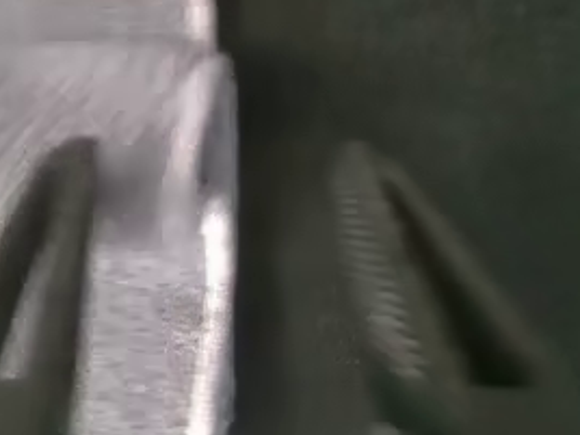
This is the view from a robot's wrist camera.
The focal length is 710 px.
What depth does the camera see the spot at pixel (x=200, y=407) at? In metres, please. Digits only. 0.196
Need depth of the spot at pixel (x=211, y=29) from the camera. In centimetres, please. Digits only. 18.1
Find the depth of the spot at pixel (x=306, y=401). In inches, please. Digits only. 8.1
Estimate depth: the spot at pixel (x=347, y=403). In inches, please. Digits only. 8.1
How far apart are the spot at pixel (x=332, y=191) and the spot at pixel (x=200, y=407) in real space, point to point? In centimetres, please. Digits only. 7.0
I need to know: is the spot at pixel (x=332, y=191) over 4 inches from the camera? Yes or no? Yes.
